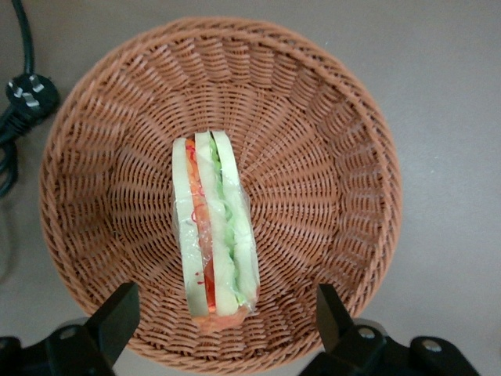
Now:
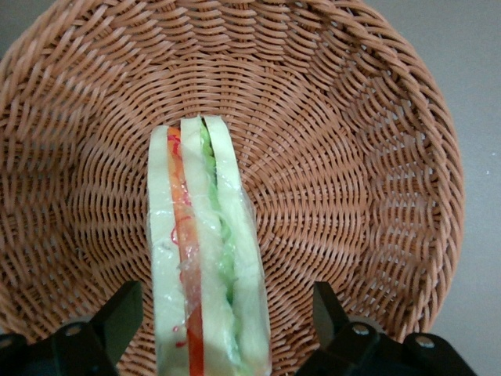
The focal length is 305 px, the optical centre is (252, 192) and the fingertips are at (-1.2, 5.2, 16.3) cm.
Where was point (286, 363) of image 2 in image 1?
[275, 318]
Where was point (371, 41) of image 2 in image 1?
[331, 80]
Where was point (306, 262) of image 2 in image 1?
[290, 241]
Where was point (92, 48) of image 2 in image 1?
[131, 83]
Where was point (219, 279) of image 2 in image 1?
[224, 244]
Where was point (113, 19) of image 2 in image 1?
[147, 63]
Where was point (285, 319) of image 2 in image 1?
[274, 286]
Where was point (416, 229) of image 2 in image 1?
[370, 214]
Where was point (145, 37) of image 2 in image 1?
[169, 73]
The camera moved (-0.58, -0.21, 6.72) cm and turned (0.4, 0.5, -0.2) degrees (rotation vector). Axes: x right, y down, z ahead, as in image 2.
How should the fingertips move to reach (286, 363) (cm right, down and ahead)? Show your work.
In image 1: (275, 318)
Lens distortion: small
Corrected for the turn = (275, 318) rotated by (-0.4, -0.5, 0.2) degrees = (272, 320)
Parallax in y = 320 - 363 = -43 px
Pixels from centre = 320 - 192 = 128 px
Depth = (focal length * move down - pixels from centre * move ahead) / parallax = (305 * (-0.21) - 128 * 6.72) / (-43) = (-64.05 - 860.16) / (-43) = -924.21 / (-43) = 21.5 cm
Right of the camera = (x - centre x) * depth / focal length = (286 - 252) * 21.5 / 305 = 2.4 cm
Down from the camera = (y - centre y) * depth / focal length = (363 - 192) * 21.5 / 305 = 12.1 cm
From the fingertips = (right, down, depth) - fingertips = (2.4, 12.1, 21.5) - (-1.2, 5.2, 16.3) = (3.6, 6.9, 5.2) cm
Would closing now pinch that exact spot? no
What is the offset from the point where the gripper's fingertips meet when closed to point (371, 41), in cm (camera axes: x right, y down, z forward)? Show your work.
In image 1: (331, 80)
Lens distortion: small
Corrected for the turn = (331, 80) rotated by (-0.4, -0.5, 0.2) degrees = (328, 83)
Parallax in x = 328 - 371 = -43 px
Pixels from centre = 328 - 252 = 76 px
Depth = (focal length * move right - pixels from centre * move ahead) / parallax = (305 * (-0.58) - 76 * 6.72) / (-43) = (-176.9 - 510.72) / (-43) = -687.62 / (-43) = 16.0 cm
Right of the camera = (x - centre x) * depth / focal length = (371 - 252) * 16.0 / 305 = 6.2 cm
Down from the camera = (y - centre y) * depth / focal length = (41 - 192) * 16.0 / 305 = -7.9 cm
From the fingertips = (right, down, depth) - fingertips = (6.2, -7.9, 16.0) - (-1.2, 5.2, 16.3) = (7.4, -13.1, -0.3) cm
Would closing now pinch that exact spot? no
